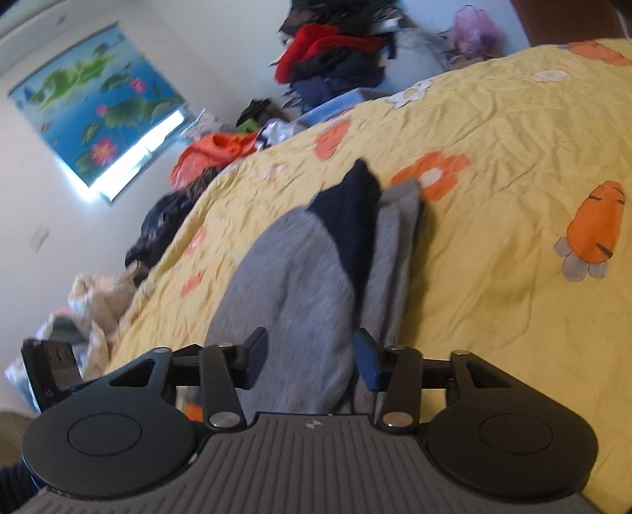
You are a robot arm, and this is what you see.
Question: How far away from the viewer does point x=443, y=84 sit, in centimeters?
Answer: 42.7 cm

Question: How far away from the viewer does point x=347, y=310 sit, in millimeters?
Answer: 196 mm

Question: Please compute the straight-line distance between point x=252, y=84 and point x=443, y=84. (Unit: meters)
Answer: 2.591 m

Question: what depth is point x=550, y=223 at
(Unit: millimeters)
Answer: 163 mm

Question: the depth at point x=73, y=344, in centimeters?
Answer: 60.6 cm

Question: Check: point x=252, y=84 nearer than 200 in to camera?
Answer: yes

